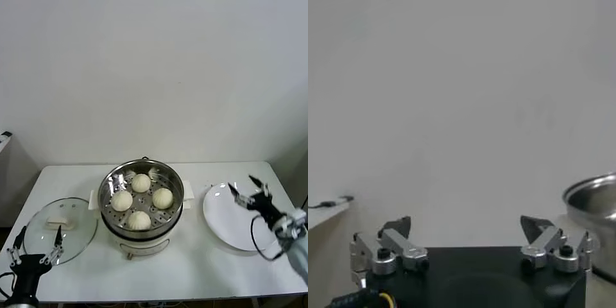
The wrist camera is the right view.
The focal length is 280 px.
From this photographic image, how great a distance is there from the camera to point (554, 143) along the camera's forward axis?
0.675 m

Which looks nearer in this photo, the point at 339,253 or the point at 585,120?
the point at 585,120

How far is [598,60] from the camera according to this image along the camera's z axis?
65.3 centimetres

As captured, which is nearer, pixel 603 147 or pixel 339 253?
pixel 603 147

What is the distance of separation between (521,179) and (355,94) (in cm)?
47.2

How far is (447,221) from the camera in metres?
0.706

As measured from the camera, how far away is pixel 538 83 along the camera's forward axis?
0.667m

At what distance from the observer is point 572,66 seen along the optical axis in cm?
65.8

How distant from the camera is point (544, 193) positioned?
68.7 cm

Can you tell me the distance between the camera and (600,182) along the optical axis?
1.504 ft

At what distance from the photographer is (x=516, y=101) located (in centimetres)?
67.3

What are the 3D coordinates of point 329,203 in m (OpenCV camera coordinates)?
(-0.324, 0.121, 0.656)

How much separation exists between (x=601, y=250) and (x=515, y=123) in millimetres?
421

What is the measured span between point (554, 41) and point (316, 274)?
0.866 m

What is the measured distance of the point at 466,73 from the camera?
67.6 cm

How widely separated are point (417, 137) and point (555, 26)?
422mm

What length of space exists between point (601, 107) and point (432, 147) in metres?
0.415

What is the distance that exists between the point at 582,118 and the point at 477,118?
251mm

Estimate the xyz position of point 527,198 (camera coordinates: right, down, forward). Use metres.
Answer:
(0.161, 0.109, 0.690)

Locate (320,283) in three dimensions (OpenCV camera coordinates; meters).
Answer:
(-0.393, 0.358, 0.738)
